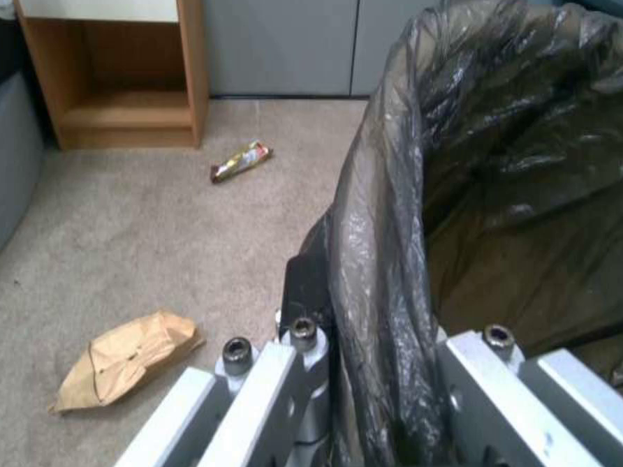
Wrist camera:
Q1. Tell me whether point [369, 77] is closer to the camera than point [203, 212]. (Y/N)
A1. N

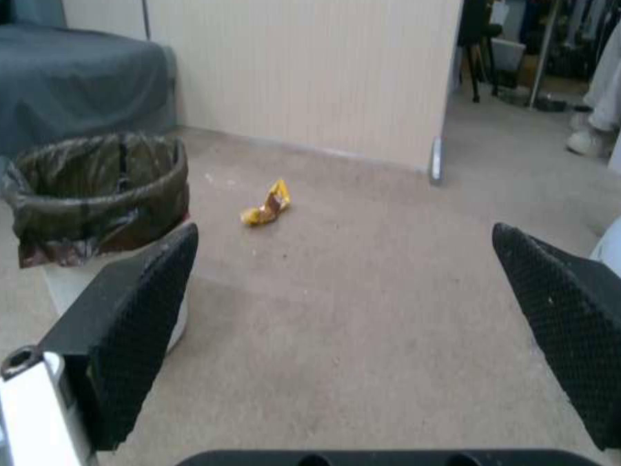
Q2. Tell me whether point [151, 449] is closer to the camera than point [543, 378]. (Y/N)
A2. Y

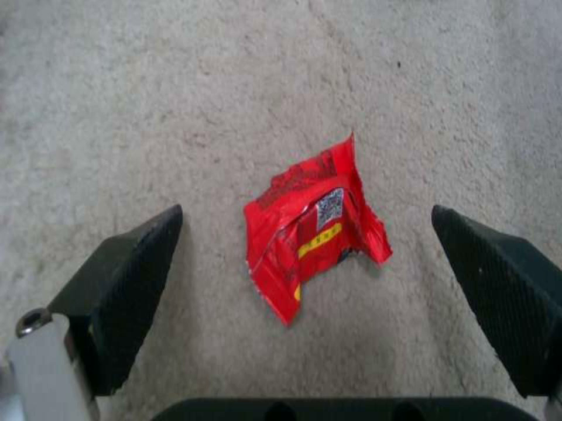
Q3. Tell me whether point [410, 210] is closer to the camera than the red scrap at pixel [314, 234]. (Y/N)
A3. N

